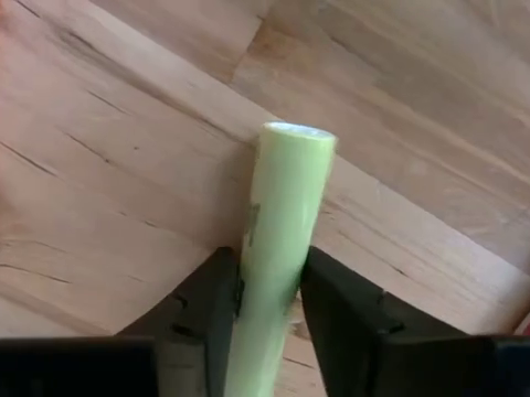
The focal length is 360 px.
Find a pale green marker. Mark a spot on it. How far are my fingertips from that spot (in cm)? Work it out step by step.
Where the fingertips would meet: at (270, 259), depth ≈ 10.9 cm
Pale green marker: at (297, 147), depth ≈ 7.2 cm
Ahead = object depth − fingertip depth = 7.2 − 10.9 = -3.7 cm
Right of the fingertips ≈ 0.2 cm
Down from the fingertips ≈ -2.9 cm
Distance = √(ahead² + right² + down²) = √((-3.7)² + 0.2² + (-2.9)²) = 4.7 cm
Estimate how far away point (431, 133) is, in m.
0.082
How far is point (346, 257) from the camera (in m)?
0.093
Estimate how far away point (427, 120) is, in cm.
8.1
